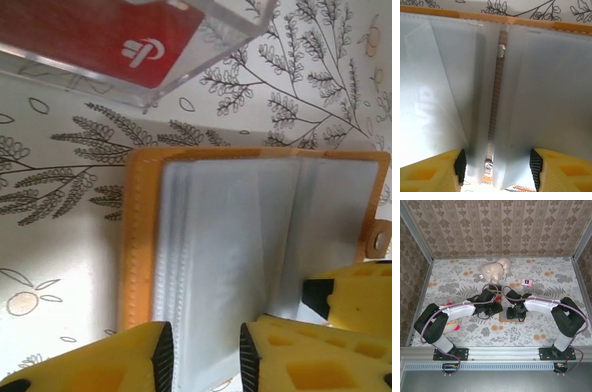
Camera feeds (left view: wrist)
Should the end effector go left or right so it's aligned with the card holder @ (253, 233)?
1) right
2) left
1)
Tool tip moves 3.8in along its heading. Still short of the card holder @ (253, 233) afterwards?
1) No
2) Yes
1)
